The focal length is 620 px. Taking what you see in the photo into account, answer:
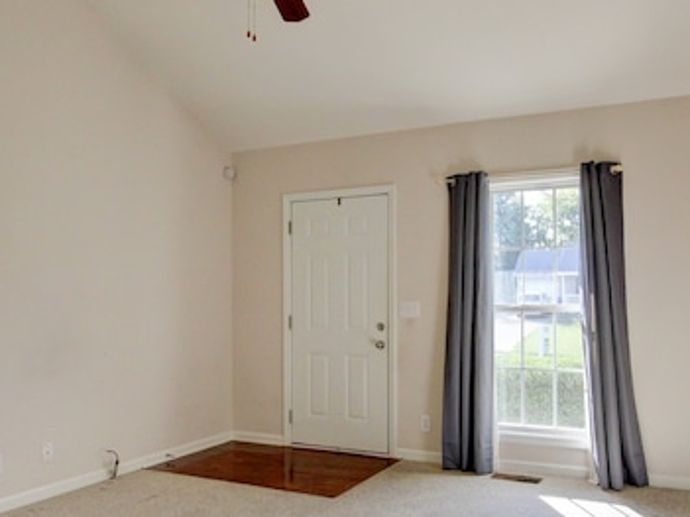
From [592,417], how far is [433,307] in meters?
1.39

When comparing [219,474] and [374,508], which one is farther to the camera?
[219,474]

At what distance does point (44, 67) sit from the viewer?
4.15m

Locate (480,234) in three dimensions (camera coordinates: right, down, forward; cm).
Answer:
(97, -16, 429)

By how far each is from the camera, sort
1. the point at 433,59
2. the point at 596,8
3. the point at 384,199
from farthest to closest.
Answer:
the point at 384,199, the point at 433,59, the point at 596,8

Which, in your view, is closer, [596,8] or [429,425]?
[596,8]

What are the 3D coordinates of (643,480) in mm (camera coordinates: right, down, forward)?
(1928, 1432, 3686)

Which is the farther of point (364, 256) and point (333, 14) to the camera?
point (364, 256)

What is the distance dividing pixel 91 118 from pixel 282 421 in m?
2.71

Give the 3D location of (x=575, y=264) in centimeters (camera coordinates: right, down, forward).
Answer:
(161, 4, 413)

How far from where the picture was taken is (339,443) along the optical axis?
4958mm

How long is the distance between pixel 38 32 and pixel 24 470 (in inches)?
105

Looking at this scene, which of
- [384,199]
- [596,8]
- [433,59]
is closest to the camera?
[596,8]

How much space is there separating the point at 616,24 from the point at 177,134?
10.9 ft

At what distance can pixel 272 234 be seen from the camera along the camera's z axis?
5392 mm

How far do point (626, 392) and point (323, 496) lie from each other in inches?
80.3

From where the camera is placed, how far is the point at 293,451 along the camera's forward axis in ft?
16.5

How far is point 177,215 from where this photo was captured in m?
5.09

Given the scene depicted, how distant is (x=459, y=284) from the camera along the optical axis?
171 inches

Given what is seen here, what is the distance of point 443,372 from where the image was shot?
14.7 feet

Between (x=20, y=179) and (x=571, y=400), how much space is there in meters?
3.78

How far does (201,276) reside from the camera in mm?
5288

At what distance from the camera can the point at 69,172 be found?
4280mm
